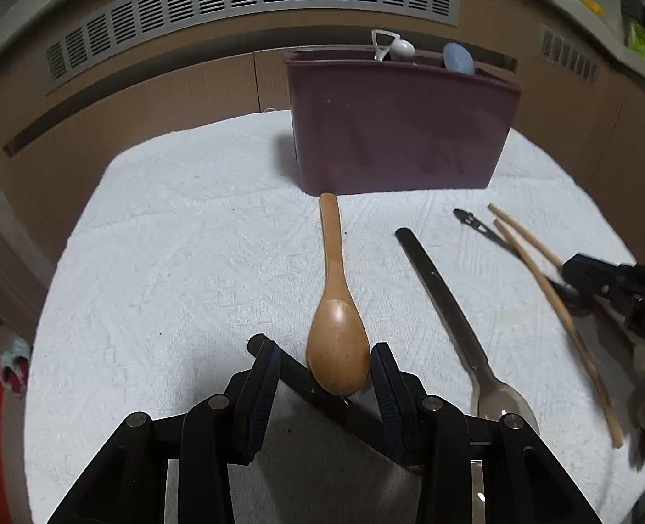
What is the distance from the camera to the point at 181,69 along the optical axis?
10.40 inches

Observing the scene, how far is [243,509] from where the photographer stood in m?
0.085

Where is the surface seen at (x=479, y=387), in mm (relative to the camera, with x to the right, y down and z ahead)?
(80, 63, 118)

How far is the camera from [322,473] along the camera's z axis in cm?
9.8

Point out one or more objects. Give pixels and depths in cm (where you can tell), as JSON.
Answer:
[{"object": "white towel", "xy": [175, 258], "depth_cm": 17.9}, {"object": "dark smiley-face spoon", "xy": [478, 226], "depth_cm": 19.7}, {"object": "dark-handled clear spoon", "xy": [446, 299]}, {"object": "maroon utensil holder", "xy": [395, 125], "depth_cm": 17.5}, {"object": "wooden spoon", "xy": [337, 331], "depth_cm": 12.8}, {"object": "white utensil", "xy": [398, 47], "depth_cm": 17.2}]

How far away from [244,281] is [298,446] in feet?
0.323

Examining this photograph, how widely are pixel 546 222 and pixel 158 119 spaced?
0.472 meters

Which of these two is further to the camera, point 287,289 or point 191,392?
point 287,289

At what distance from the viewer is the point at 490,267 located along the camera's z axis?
171 mm

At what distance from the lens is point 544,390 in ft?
0.370

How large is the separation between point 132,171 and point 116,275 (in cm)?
16.9

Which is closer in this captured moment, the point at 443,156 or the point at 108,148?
the point at 443,156

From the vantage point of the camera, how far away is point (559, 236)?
0.633 feet

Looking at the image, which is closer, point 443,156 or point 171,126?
point 443,156

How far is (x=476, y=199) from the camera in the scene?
0.719ft

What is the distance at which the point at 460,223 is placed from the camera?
19.9cm

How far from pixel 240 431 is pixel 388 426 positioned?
0.046m

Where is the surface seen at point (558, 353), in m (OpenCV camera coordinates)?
(0.150, 0.056, 0.125)
